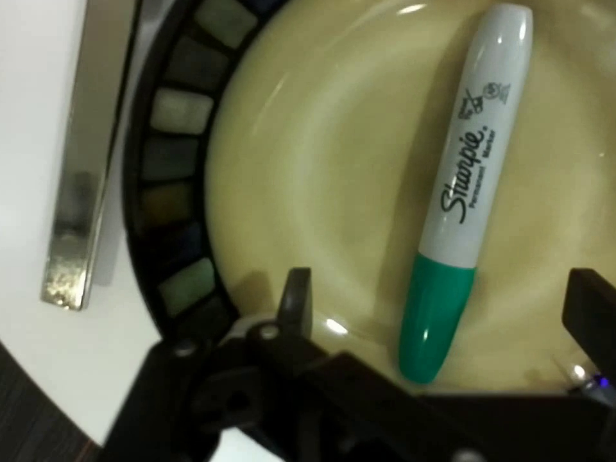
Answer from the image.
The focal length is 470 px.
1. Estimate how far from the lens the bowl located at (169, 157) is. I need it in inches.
5.4 in.
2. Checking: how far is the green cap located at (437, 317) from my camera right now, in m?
0.174 m.
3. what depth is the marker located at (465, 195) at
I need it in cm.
16.2 cm.
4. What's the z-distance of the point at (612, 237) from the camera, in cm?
17.6 cm.
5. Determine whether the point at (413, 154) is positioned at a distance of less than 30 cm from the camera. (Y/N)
Y.
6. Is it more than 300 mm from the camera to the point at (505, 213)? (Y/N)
N.
